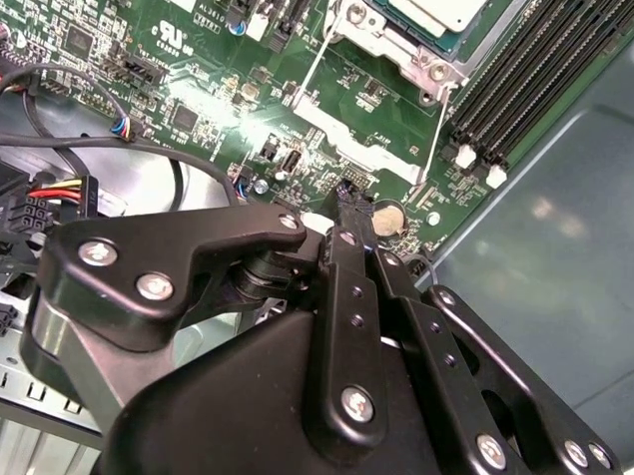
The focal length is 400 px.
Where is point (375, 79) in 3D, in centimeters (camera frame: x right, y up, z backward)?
(2.9, 7.7, -19.2)

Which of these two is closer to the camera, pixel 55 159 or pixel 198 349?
pixel 198 349

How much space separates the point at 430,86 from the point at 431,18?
0.029 m

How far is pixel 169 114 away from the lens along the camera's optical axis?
0.204 m

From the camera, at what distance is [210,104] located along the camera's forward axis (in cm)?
20.1

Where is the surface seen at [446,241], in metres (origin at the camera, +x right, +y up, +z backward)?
(0.078, -0.003, -0.237)

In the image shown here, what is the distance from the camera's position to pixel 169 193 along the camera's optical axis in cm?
24.1

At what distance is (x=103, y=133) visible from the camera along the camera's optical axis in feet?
0.733

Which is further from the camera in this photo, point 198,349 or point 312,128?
point 312,128

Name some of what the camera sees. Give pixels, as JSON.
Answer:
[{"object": "cpu", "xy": [437, 9]}]

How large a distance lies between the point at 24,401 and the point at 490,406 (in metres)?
0.224

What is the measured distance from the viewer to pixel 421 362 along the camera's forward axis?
8.5 cm

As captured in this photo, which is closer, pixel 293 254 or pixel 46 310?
pixel 46 310

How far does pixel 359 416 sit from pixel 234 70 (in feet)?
0.579

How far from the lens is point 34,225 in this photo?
13.8 centimetres

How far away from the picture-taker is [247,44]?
0.608 ft

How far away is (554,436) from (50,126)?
0.872 feet

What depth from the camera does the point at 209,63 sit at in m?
0.190
